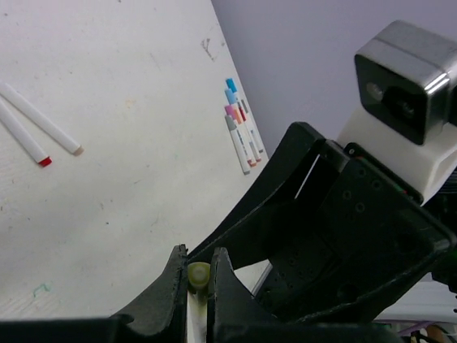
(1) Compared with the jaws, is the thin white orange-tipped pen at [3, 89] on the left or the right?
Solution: left
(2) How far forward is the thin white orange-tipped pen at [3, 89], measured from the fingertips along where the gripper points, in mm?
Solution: 188 mm
